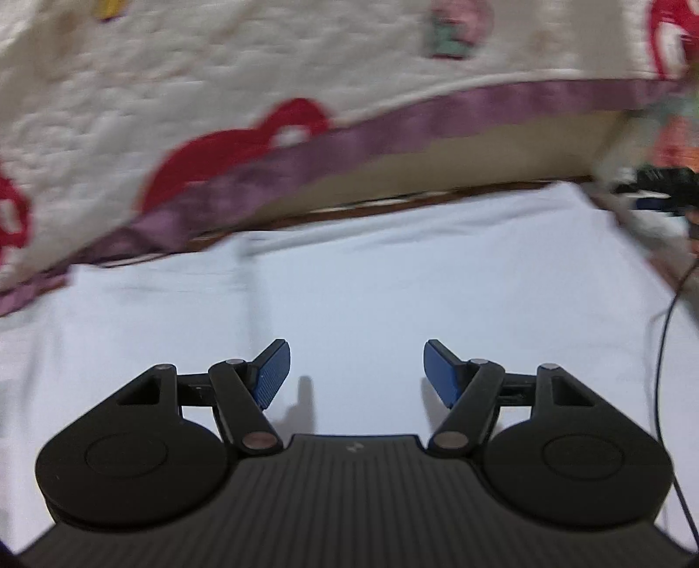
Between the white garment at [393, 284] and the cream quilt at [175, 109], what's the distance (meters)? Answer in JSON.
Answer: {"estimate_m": 0.227}
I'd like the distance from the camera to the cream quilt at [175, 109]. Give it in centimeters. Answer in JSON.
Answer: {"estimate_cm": 20.7}
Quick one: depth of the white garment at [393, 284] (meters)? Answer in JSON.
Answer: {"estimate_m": 0.266}
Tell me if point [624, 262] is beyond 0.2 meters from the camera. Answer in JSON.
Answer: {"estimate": true}
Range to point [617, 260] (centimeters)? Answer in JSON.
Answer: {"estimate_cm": 29.0}
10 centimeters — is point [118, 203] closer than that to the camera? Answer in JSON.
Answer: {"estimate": false}
